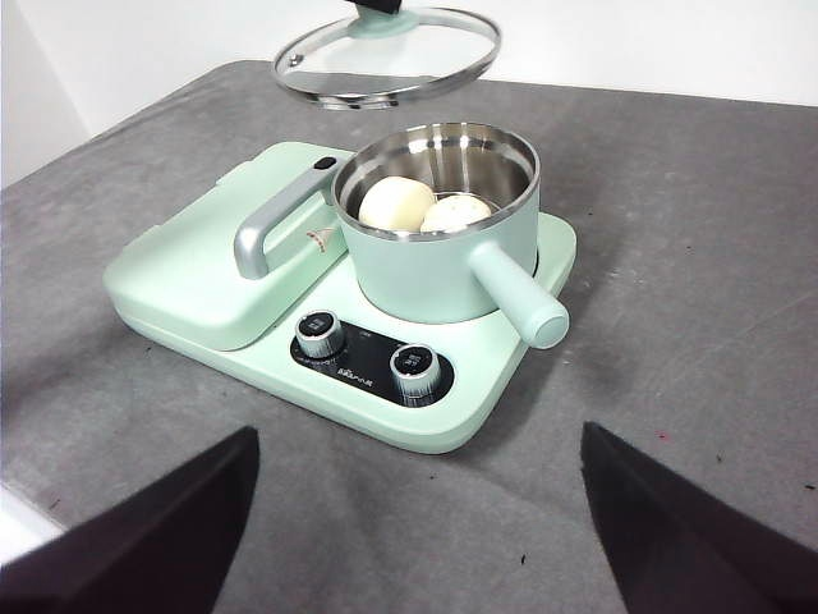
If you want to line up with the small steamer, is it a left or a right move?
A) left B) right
B) right
